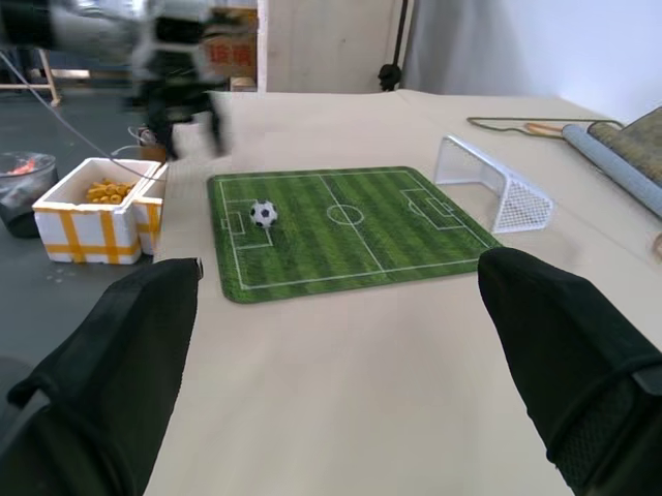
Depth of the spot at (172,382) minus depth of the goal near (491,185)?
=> -0.367 metres
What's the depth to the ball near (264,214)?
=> 0.339 metres
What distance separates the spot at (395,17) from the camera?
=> 1.168 metres
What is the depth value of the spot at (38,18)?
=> 0.350 metres
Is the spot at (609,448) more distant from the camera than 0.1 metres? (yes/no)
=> No
